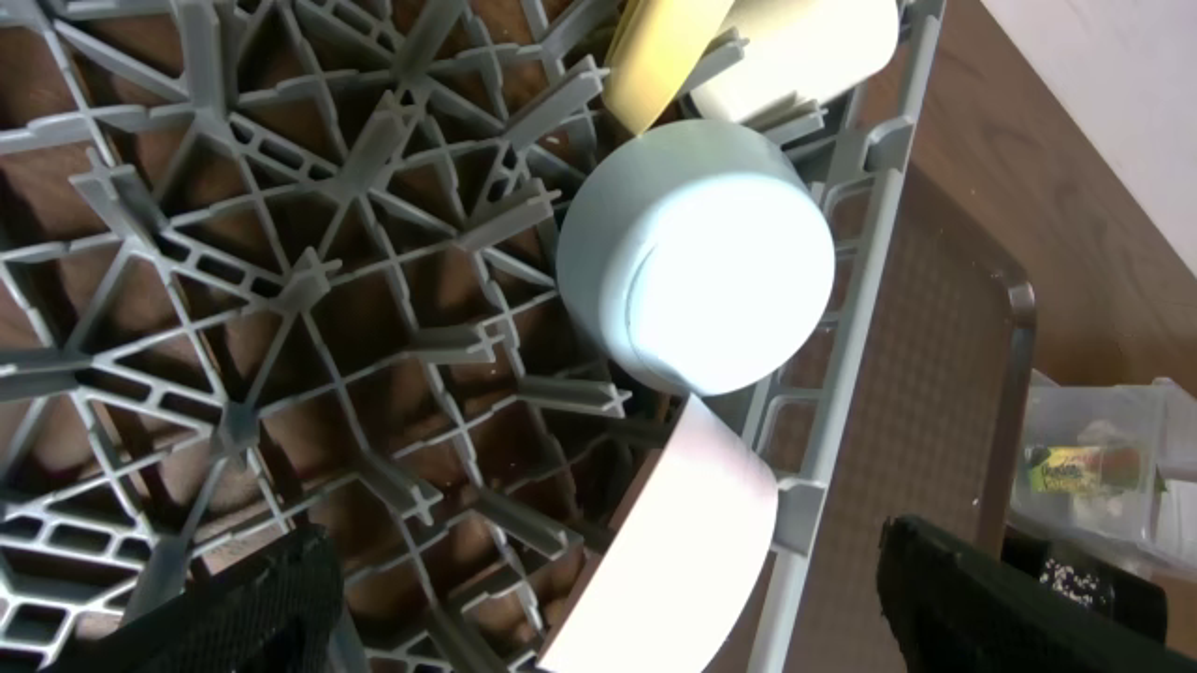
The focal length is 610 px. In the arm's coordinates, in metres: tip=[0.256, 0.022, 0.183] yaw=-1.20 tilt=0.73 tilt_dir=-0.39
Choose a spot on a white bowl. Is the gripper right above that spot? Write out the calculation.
White bowl: at (683, 550)
Going straight down, the gripper lands at: (365, 435)
Offset right in the picture: about 0.077 m
Offset up in the picture: about -0.030 m
Picture right, in the arm's axes = (cos(yaw), sin(yaw)) = (cos(-1.20), sin(-1.20)) = (0.362, -0.932)
Picture up, in the arm's axes = (-sin(yaw), cos(yaw)) = (0.932, 0.362)
Move = offset right * picture right + offset up * picture up = 0.077 * (0.362, -0.932) + (-0.030) * (0.932, 0.362) = (0.000, -0.083) m
Goal = tip + move = (0.256, 0.022) + (0.000, -0.083) = (0.256, -0.061) m
Distance to move = sqrt(0.000^2 + (-0.083)^2) = 0.083 m
Lined up (within 0.02 m)? 0.083 >= 0.02, so no
